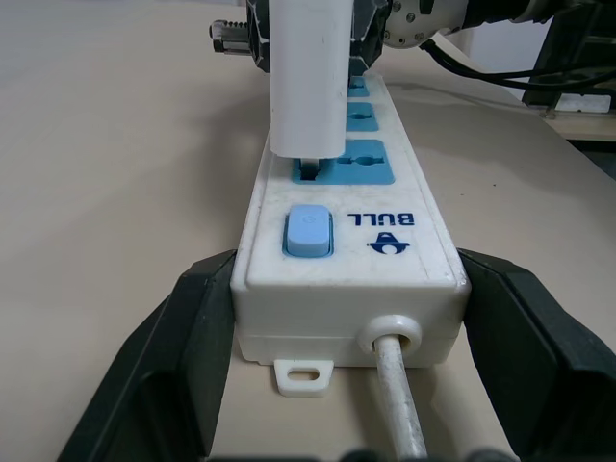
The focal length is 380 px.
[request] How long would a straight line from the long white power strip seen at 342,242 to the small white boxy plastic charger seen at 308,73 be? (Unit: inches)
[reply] 1.7 in
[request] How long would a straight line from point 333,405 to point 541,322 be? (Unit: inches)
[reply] 2.3 in
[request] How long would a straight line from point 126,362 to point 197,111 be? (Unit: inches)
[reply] 8.4 in
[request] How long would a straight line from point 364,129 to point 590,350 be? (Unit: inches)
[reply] 4.5 in
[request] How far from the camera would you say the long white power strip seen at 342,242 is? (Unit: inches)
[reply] 3.9 in
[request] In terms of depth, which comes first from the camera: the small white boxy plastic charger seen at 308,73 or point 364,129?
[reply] The small white boxy plastic charger seen at 308,73
